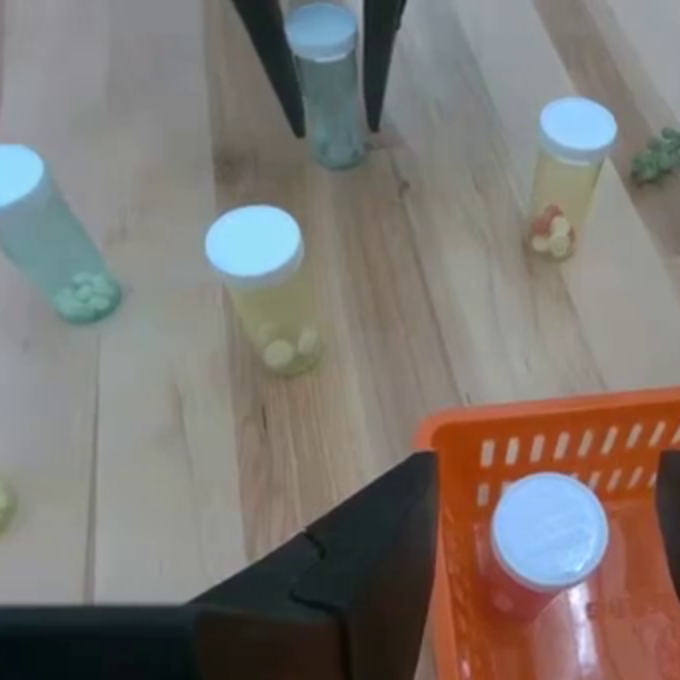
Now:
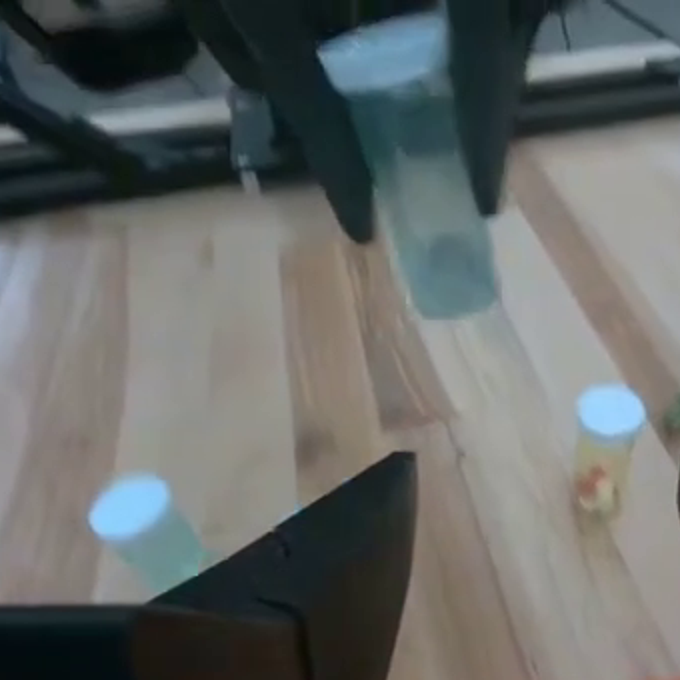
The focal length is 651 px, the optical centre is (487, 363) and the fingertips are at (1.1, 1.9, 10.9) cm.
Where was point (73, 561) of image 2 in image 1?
out of view
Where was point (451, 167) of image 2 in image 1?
out of view
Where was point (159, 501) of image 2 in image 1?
[32, 173]
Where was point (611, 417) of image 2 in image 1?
[577, 131]
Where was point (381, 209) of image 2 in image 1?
out of view
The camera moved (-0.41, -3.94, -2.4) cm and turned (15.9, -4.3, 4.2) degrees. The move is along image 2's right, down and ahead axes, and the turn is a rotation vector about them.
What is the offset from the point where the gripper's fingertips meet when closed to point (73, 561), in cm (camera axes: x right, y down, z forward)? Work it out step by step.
In image 1: out of view, so can't triangulate
Estimated depth: about 27.9 cm
Right of the camera: about -18.0 cm
Down from the camera: about 8.6 cm
From the fingertips = (right, down, depth) - fingertips = (-18.0, 8.6, 27.9) - (1.1, 1.9, 10.9) = (-19.1, 6.7, 17.0) cm
Is that point where the fingertips would close? no
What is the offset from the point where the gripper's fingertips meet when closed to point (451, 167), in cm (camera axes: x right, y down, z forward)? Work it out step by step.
In image 1: out of view, so can't triangulate
Estimated depth: about 13.6 cm
Right of the camera = (x - centre x) * depth / focal length = (451 - 487) * 13.6 / 651 = -0.8 cm
Down from the camera = (y - centre y) * depth / focal length = (167 - 363) * 13.6 / 651 = -4.1 cm
From the fingertips = (right, down, depth) - fingertips = (-0.8, -4.1, 13.6) - (1.1, 1.9, 10.9) = (-1.9, -6.0, 2.7) cm
Is that point where the fingertips would close? no
